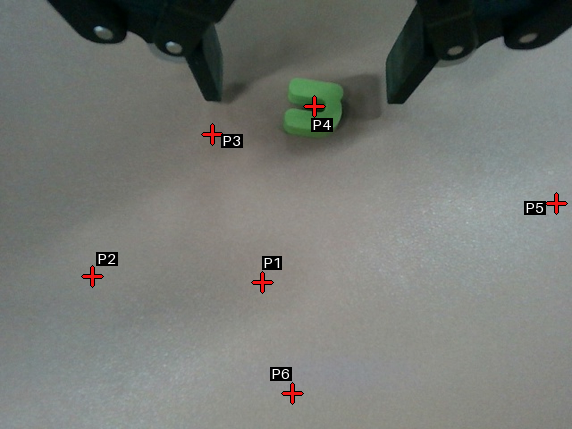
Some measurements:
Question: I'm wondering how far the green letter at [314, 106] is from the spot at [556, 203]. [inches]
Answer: 4.6 in.

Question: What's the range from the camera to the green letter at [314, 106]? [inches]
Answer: 6.1 in.

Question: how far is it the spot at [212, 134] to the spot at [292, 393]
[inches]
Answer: 4.4 in.

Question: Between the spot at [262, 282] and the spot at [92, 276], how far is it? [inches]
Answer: 2.7 in.

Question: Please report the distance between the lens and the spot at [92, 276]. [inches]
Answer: 5.5 in.

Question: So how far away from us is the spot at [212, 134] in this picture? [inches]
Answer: 6.0 in.

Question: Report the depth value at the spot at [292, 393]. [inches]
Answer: 5.4 in.

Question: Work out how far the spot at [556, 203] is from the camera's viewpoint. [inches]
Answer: 6.0 in.

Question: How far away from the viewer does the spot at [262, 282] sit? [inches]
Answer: 5.6 in.

